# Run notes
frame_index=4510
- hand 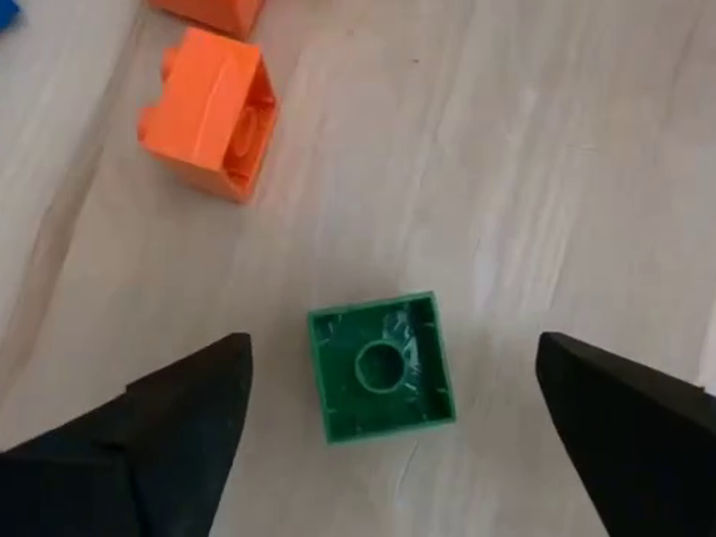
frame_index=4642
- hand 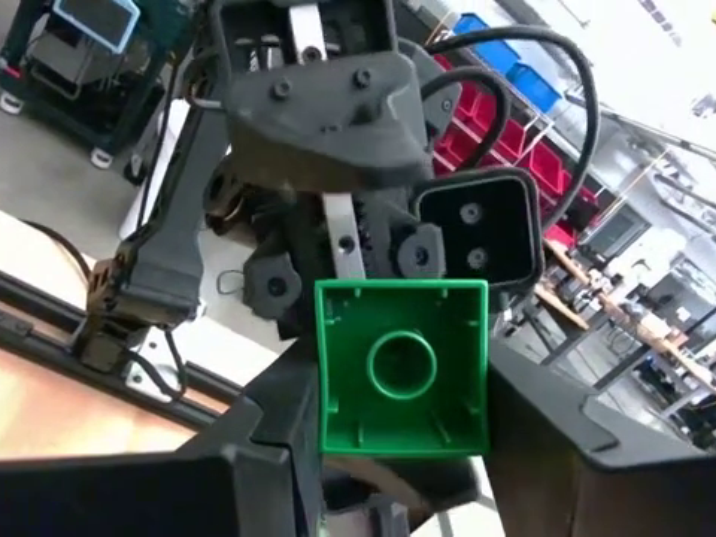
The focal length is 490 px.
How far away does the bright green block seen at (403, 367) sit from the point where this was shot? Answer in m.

0.09 m

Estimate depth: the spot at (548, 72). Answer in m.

3.97 m

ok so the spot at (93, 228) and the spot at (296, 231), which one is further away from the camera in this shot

the spot at (93, 228)

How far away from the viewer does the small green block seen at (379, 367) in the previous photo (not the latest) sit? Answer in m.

0.12 m

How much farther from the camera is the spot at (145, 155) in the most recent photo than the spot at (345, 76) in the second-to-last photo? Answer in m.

2.32 m

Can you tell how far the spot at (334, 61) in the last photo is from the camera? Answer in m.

0.15 m

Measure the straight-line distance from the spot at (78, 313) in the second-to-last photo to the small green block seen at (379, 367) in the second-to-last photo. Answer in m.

0.09 m

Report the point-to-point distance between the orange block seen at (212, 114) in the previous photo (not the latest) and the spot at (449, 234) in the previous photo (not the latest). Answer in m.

0.07 m

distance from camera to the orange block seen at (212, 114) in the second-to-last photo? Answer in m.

0.11 m

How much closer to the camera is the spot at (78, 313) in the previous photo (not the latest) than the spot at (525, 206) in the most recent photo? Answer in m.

0.06 m

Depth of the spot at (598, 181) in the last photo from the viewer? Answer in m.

4.62 m

